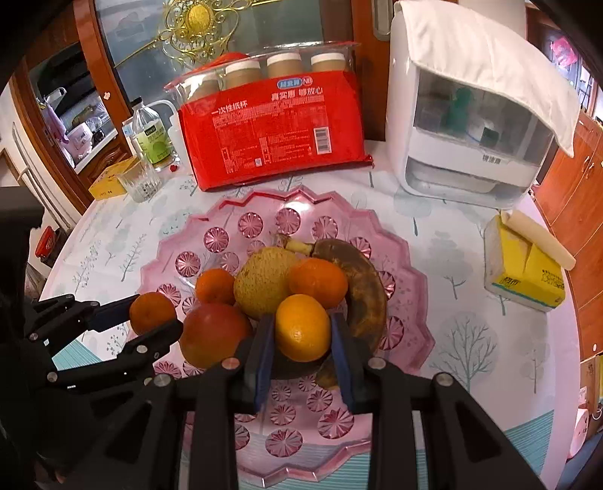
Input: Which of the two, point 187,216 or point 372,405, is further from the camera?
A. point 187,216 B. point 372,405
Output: A
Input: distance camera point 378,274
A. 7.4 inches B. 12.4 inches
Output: A
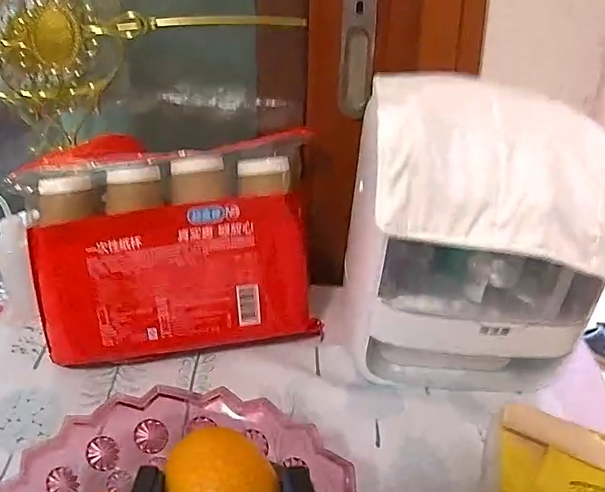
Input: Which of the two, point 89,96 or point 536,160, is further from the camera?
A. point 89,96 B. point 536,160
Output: A
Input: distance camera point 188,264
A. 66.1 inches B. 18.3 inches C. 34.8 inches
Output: B
